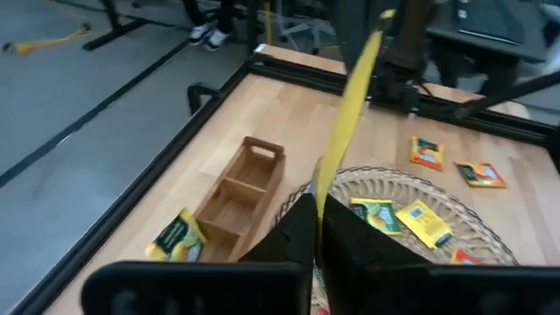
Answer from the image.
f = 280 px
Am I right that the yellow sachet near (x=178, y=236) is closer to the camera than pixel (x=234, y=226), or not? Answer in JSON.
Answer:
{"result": true}
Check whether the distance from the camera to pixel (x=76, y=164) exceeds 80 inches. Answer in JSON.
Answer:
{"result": false}
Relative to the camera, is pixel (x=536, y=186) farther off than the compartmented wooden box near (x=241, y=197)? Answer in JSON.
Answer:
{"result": true}
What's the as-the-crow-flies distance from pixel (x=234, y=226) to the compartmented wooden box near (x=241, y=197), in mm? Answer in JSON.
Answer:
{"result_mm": 47}
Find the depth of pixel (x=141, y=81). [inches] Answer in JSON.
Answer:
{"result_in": 83.7}
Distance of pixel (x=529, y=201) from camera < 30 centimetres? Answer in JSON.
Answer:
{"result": false}
